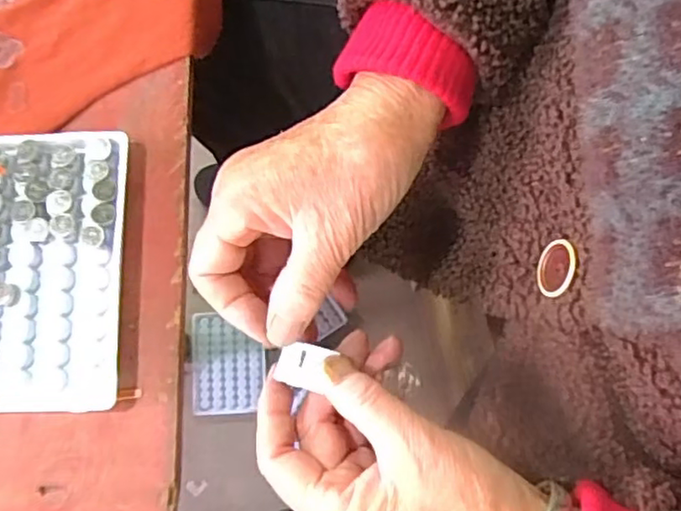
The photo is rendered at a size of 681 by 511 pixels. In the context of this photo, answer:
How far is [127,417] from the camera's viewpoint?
0.279 meters

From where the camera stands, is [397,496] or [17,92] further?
[17,92]

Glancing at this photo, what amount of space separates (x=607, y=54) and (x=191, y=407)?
71.6cm

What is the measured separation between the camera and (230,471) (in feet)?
2.593

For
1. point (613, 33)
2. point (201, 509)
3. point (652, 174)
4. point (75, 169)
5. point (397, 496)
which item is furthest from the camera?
point (201, 509)

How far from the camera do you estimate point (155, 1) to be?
340mm

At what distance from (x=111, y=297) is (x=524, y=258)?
187mm

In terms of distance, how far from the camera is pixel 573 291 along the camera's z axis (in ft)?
0.832

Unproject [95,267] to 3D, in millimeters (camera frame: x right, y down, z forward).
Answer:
(-113, 6, 291)

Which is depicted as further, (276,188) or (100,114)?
(100,114)

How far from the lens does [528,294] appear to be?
275 mm

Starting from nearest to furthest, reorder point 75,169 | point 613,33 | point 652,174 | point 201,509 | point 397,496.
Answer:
1. point 652,174
2. point 613,33
3. point 397,496
4. point 75,169
5. point 201,509

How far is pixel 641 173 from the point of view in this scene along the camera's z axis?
0.168 metres

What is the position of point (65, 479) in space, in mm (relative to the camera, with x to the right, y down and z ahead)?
(-120, 98, 272)

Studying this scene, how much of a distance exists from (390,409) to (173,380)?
0.100 meters

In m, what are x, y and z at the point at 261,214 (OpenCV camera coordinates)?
(-0.033, -0.017, 0.265)

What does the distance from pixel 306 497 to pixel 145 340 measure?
102 mm

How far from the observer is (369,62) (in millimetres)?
267

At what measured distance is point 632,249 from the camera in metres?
0.163

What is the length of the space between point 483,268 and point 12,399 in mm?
221

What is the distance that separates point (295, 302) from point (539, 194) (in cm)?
11.4

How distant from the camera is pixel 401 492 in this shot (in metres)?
0.245

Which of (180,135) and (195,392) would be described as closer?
(180,135)
